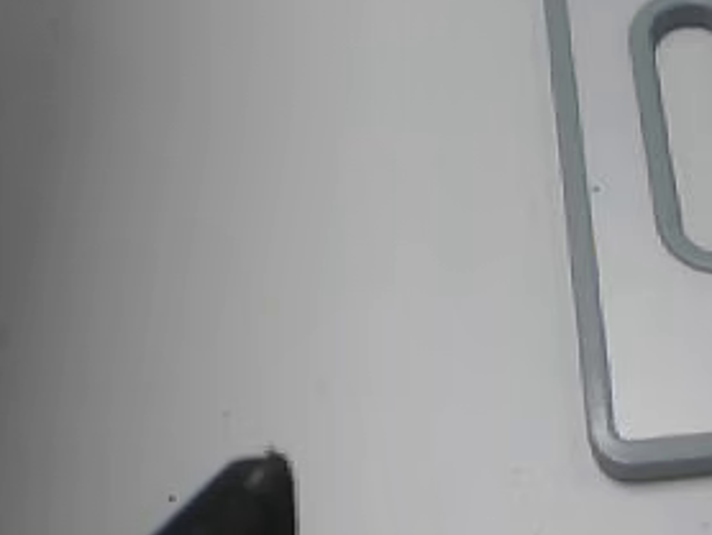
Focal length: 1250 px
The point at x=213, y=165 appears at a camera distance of 422mm.
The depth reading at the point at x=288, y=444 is 366mm.
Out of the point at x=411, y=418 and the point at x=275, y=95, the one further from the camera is the point at x=275, y=95.
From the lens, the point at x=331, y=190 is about 407mm away.
